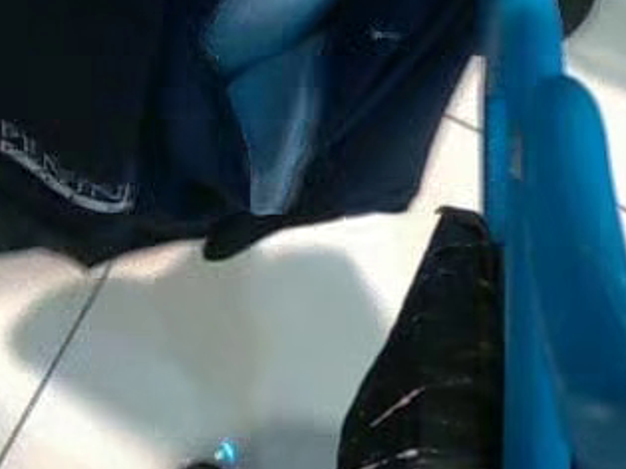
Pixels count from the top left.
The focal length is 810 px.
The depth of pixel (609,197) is 7.1 centimeters.
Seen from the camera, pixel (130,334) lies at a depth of 71.8 centimeters.
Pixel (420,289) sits 8.8 centimeters from the camera.
